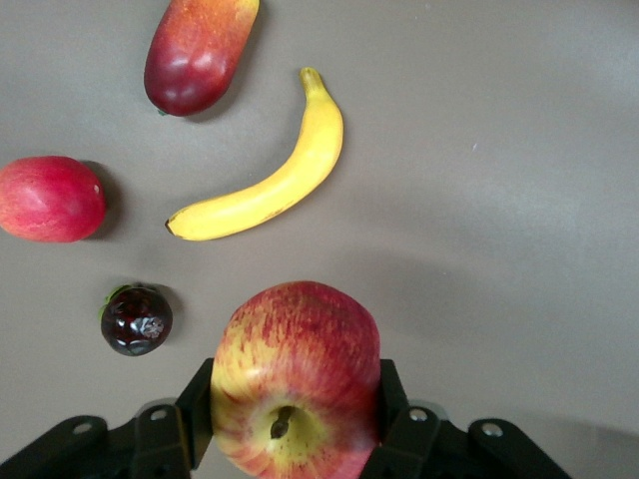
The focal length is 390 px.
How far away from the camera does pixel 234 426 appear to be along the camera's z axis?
129 millimetres

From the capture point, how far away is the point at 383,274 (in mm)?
381

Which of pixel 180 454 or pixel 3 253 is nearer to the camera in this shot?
pixel 180 454

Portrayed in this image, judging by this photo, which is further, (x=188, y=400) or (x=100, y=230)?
(x=100, y=230)

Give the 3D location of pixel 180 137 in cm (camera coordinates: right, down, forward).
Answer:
(-13.0, -9.8, 35.3)

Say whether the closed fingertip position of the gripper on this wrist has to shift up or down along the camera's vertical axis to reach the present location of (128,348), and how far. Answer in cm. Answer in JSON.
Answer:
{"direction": "down", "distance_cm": 3.1}

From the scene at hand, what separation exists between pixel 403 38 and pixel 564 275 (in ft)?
0.907

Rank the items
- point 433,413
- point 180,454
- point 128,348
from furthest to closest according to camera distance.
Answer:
point 128,348
point 433,413
point 180,454

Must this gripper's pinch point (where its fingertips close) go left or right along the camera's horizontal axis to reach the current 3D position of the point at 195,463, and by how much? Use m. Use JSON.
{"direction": "left", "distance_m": 0.032}

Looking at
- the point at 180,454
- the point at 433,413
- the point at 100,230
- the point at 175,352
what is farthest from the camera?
the point at 175,352

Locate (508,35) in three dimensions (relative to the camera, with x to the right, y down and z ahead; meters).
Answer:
(0.165, -0.185, 0.339)

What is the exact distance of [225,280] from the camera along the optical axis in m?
0.380

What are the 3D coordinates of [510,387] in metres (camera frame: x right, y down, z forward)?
(0.199, 0.153, 0.407)

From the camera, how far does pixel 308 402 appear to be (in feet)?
0.415

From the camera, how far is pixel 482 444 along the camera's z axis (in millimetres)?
102

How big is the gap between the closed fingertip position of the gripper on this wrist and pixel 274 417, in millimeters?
31

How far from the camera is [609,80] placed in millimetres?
348

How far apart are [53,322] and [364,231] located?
325 mm

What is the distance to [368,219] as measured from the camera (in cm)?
37.0

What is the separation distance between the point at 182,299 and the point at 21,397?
20.5 centimetres

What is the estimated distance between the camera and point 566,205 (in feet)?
1.212

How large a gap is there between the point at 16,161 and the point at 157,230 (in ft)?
0.390

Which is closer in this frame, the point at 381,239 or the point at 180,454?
the point at 180,454

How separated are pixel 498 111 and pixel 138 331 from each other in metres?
0.379

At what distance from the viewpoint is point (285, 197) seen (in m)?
0.327

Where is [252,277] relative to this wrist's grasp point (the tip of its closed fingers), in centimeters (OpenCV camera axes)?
(-5.9, -2.9, 21.5)

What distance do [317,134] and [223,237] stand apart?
0.437ft
